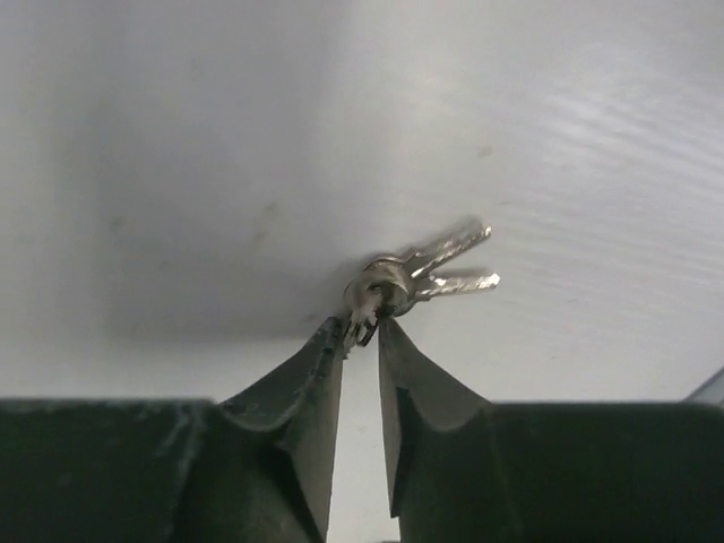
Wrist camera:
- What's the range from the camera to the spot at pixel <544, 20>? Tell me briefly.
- Close to 10.3 cm.
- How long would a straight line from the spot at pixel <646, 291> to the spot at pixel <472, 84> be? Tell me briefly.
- Close to 11.7 cm.
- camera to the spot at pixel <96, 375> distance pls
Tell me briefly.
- 14.3 cm from the camera.
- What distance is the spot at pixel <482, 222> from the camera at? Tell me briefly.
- It's about 13.5 cm away.
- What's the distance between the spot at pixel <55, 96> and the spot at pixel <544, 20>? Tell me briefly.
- Estimated: 11.1 cm.
